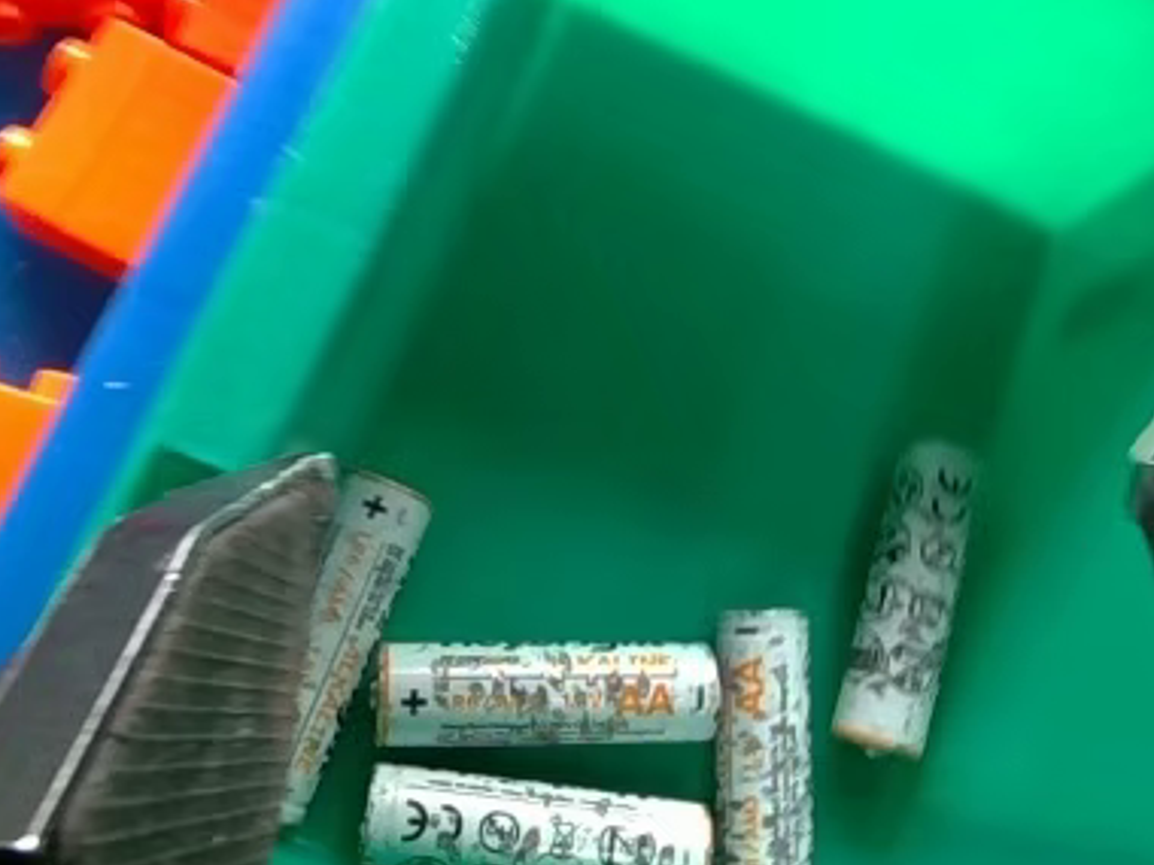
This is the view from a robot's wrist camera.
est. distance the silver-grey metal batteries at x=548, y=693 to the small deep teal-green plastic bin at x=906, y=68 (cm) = 11.2
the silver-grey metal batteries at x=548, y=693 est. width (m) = 0.014
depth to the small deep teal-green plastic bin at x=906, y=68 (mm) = 191
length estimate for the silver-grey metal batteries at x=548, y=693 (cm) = 4.8
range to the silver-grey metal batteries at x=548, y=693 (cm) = 16.8
